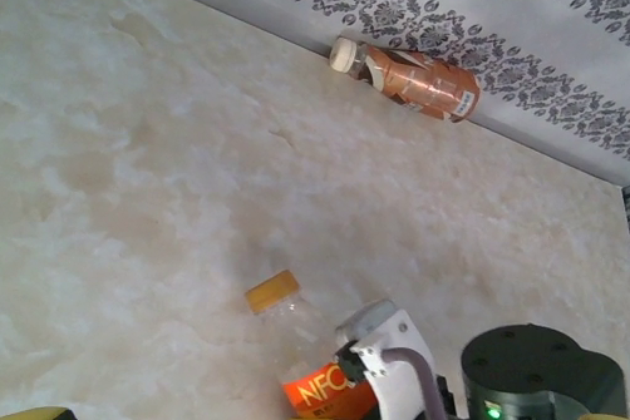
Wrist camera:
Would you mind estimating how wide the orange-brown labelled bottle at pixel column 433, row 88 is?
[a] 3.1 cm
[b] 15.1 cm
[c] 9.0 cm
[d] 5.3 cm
d
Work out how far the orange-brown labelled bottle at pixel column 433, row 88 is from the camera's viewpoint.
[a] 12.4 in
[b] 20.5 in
b
